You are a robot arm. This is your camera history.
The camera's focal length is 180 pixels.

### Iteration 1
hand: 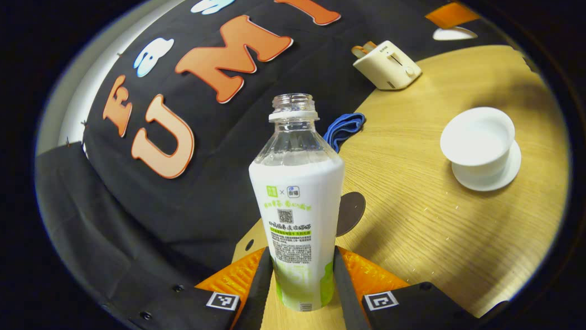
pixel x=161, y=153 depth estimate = 57 cm

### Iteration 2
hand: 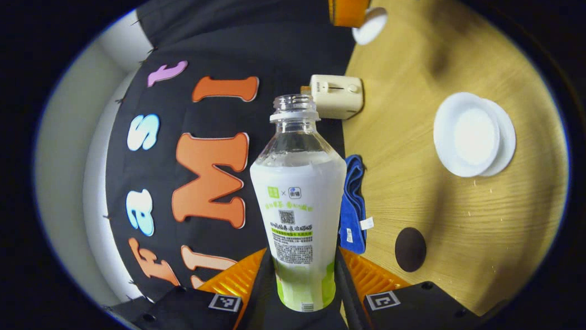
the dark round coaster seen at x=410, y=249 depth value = 22 cm
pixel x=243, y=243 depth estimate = 56 cm
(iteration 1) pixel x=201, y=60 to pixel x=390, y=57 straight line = 62 cm
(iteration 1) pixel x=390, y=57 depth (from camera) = 37 cm
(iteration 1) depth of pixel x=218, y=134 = 57 cm
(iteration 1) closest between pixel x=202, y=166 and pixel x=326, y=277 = pixel x=326, y=277
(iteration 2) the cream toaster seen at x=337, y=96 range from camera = 49 cm
